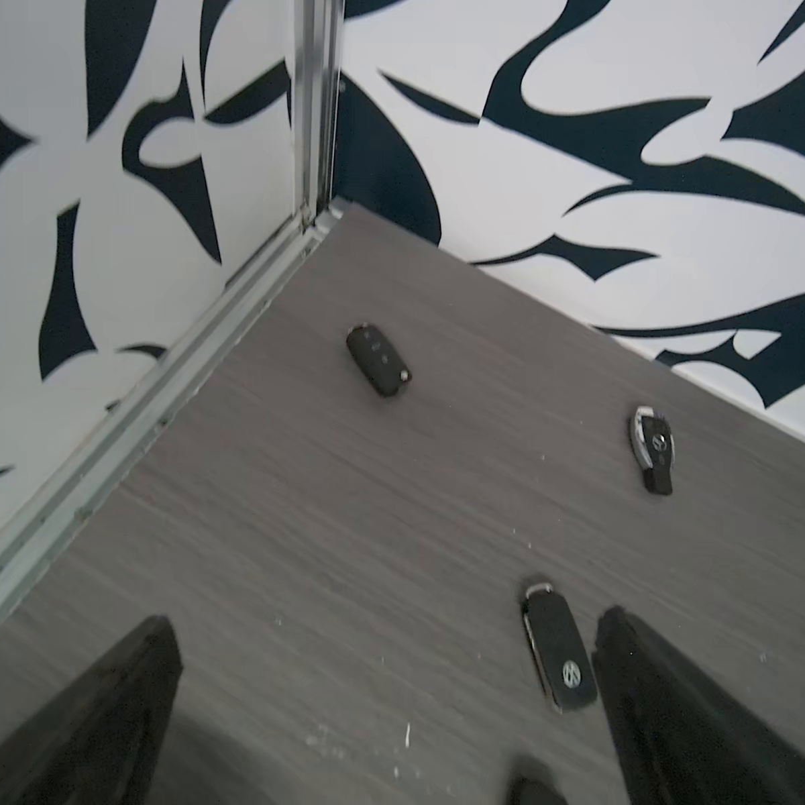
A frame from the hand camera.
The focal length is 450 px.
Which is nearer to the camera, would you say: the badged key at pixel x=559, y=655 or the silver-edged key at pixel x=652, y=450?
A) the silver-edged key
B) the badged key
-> B
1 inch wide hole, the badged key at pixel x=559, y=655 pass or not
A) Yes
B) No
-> B
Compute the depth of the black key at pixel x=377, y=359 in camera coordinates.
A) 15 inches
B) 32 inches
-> A
